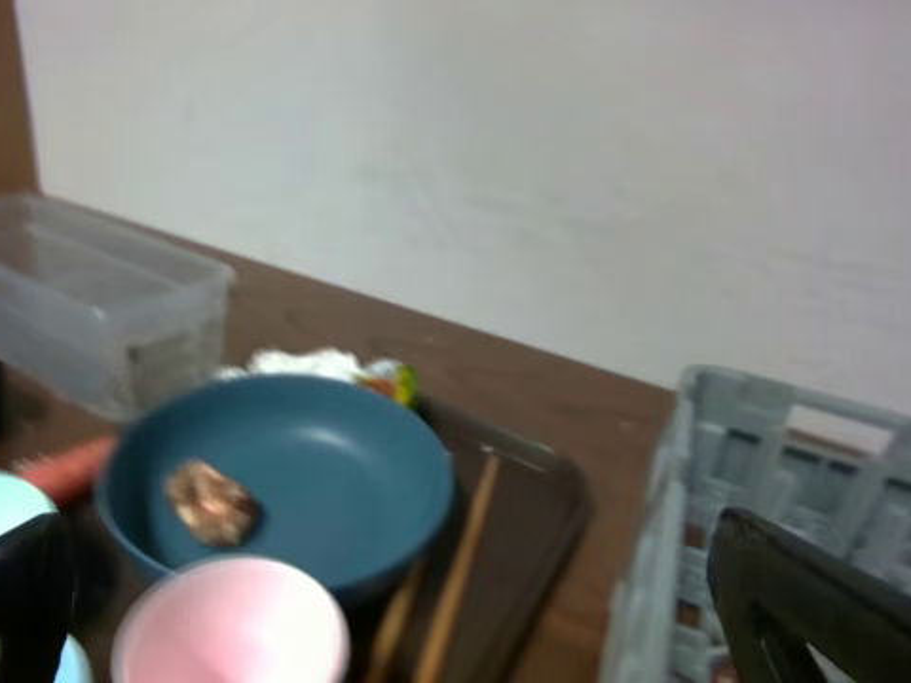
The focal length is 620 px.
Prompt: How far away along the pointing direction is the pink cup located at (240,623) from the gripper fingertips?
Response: 0.092 m.

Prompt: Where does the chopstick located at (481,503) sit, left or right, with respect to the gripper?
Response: Right.

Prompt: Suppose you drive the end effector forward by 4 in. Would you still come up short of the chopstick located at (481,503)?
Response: Yes.

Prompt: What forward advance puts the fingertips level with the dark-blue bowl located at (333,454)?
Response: 0.293 m.

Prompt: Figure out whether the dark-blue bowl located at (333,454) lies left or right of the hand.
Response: Left.

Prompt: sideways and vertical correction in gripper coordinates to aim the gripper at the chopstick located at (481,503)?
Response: 0.055 m right, then 0.205 m down.

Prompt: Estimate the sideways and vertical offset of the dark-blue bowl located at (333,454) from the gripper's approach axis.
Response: 0.047 m left, then 0.186 m down.

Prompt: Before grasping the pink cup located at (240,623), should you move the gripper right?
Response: No.

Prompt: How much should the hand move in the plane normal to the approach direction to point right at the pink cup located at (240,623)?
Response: 0.059 m left, then 0.121 m down.

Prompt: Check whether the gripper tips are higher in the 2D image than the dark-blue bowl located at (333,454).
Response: No.

